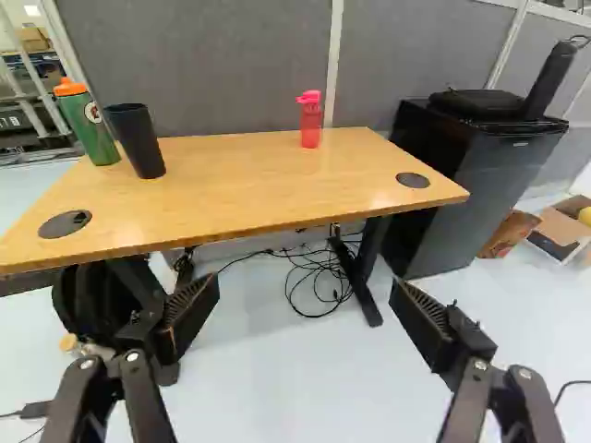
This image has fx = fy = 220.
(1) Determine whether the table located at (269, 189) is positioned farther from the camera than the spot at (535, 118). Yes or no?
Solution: No.
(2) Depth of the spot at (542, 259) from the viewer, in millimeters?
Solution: Depth: 1359 millimeters.
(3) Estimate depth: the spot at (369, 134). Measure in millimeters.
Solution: It's about 980 millimeters away.
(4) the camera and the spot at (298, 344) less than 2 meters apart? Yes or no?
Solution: Yes.
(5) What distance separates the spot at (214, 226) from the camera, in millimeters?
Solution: The spot at (214, 226) sits about 472 millimeters away.
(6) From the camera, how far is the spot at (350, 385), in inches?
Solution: I'd say 32 inches.
